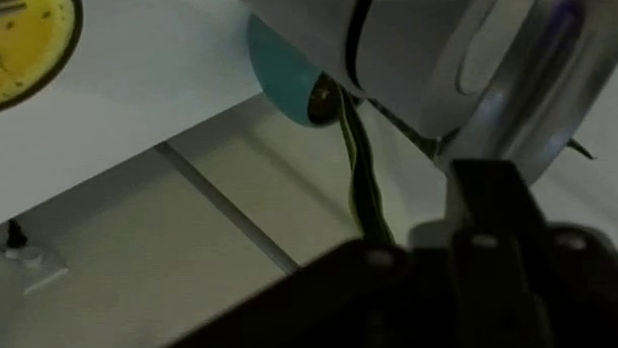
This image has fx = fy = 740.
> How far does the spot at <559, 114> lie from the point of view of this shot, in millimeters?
216 millimetres
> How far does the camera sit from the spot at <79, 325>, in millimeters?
1155 millimetres
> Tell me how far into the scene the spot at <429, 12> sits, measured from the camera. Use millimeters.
231 millimetres
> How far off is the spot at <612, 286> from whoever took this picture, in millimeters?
110 millimetres
